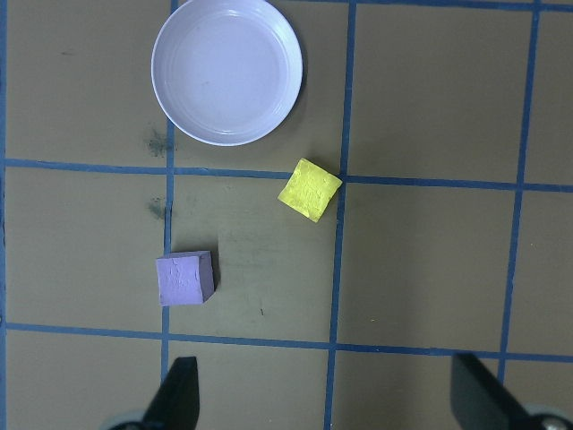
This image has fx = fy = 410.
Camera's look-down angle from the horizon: 85°
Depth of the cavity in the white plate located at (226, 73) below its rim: 2.1cm
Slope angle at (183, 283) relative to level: 2°
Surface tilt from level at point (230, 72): 1°
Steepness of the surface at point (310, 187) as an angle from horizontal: 1°
